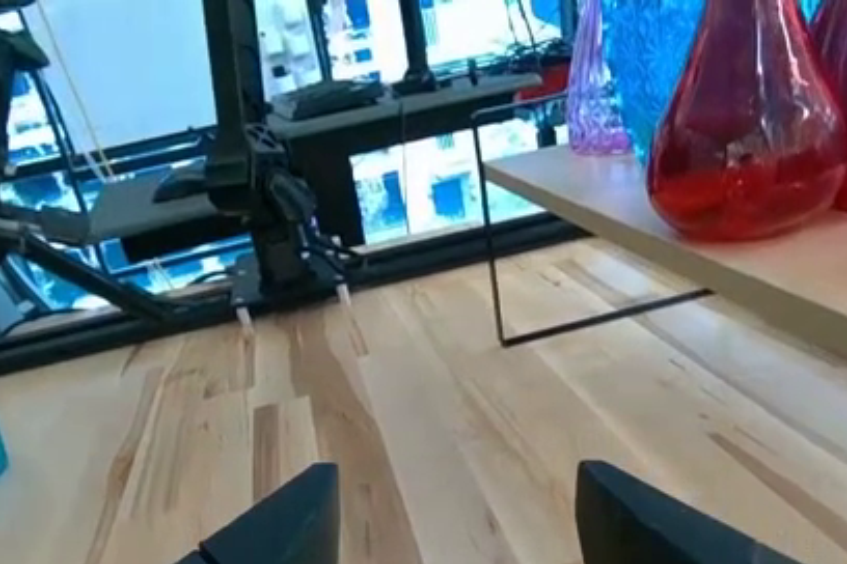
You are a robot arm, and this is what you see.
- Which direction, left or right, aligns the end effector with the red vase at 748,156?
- right
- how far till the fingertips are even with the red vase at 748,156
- roughly 13.8 centimetres
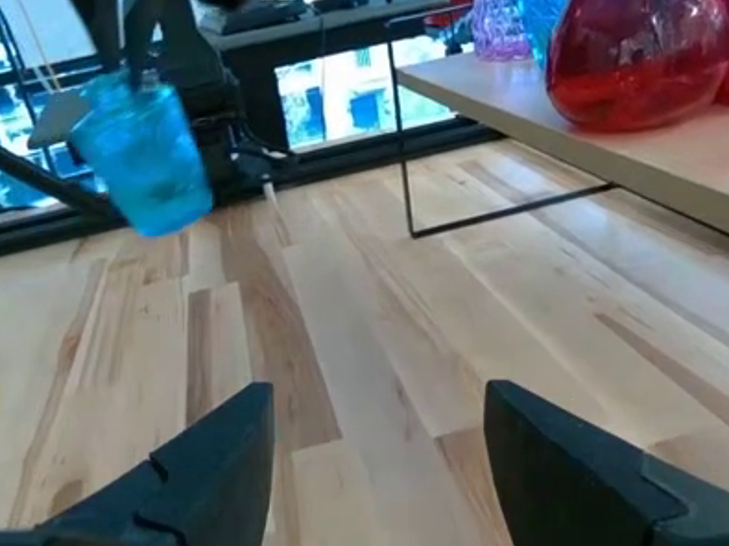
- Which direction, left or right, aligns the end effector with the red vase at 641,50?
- right
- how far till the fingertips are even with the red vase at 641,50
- roughly 13.8 centimetres
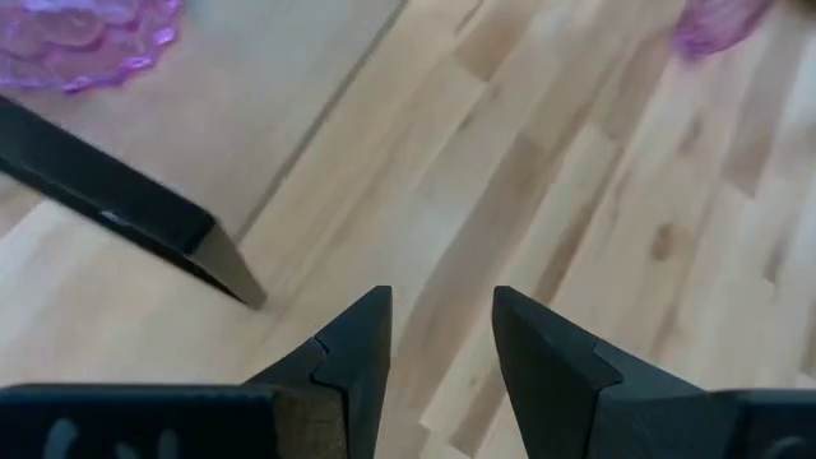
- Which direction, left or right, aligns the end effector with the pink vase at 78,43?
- left
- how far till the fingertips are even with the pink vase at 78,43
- roughly 20.0 centimetres
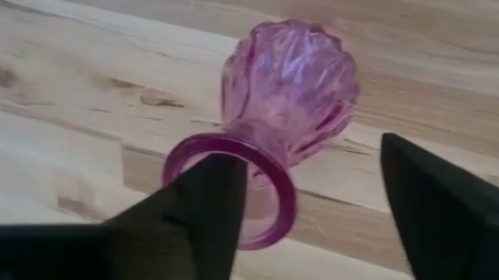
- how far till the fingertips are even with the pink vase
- roughly 2.5 centimetres
